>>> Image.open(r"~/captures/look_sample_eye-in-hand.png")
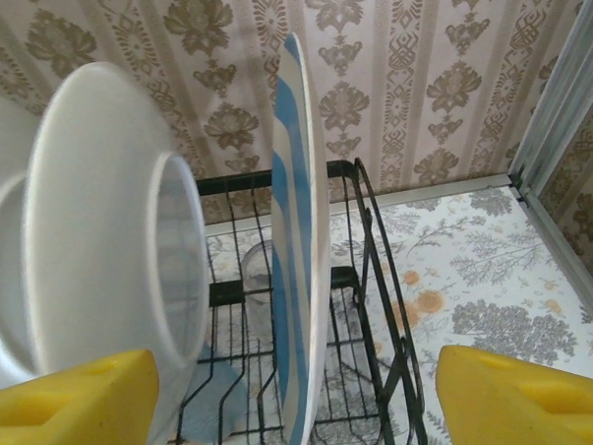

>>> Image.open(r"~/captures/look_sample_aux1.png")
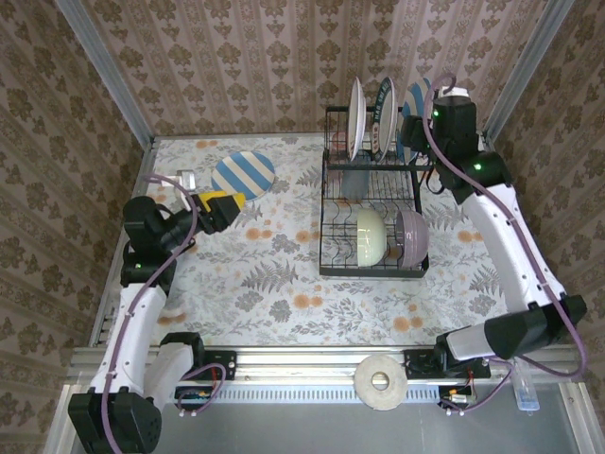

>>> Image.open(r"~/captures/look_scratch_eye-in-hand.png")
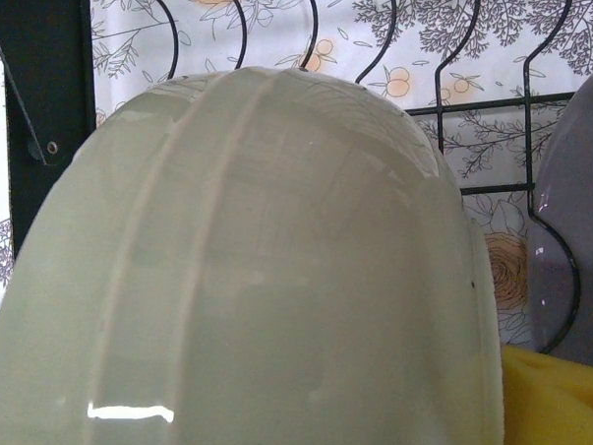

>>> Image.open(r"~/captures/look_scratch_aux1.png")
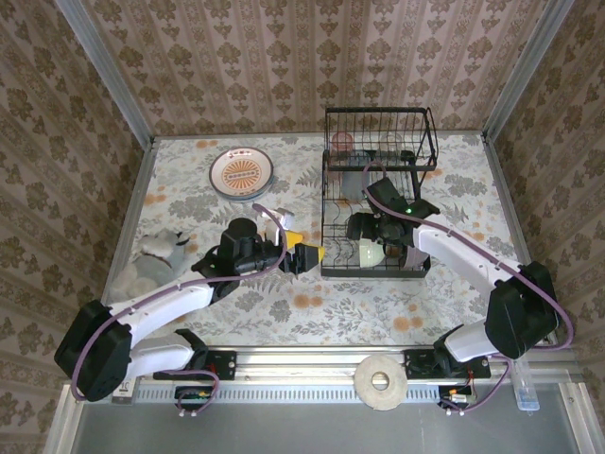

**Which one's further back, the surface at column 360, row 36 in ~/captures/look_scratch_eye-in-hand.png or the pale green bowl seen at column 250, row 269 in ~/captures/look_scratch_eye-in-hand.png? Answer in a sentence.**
The surface at column 360, row 36 in ~/captures/look_scratch_eye-in-hand.png is the farther one.

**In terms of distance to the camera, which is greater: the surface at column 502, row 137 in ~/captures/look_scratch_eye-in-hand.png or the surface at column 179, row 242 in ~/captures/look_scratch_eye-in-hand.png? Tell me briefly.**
The surface at column 502, row 137 in ~/captures/look_scratch_eye-in-hand.png.

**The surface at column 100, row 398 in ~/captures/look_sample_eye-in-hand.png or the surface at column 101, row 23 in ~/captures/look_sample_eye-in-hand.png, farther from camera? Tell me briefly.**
Farther: the surface at column 101, row 23 in ~/captures/look_sample_eye-in-hand.png

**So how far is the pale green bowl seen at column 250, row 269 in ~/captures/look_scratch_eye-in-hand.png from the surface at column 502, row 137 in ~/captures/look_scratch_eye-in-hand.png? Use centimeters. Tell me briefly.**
Straight line: 17.4 cm.

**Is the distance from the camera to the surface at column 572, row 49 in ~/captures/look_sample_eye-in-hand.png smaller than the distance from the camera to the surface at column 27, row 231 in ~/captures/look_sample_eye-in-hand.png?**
No.

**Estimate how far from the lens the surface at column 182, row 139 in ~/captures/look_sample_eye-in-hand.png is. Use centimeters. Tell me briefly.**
Approximately 48.8 cm.

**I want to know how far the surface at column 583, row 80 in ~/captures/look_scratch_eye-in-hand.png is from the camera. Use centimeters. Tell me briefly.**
About 17.8 cm.

